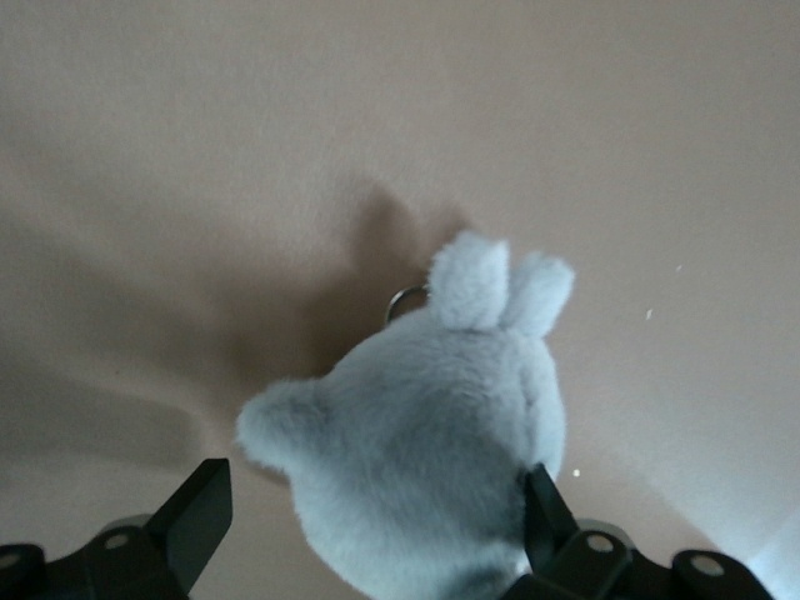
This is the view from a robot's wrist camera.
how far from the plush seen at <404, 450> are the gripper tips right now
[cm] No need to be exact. Around 4 centimeters to the plush seen at <404, 450>.
